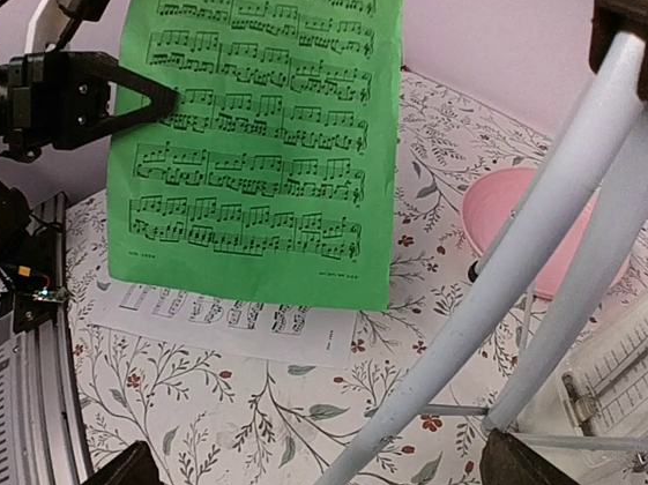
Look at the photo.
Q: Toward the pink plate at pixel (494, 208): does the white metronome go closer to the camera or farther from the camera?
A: Farther.
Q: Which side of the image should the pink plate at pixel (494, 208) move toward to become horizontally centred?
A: Left.
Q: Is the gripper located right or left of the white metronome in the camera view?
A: Left.
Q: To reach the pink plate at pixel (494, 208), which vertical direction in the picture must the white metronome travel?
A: Up.
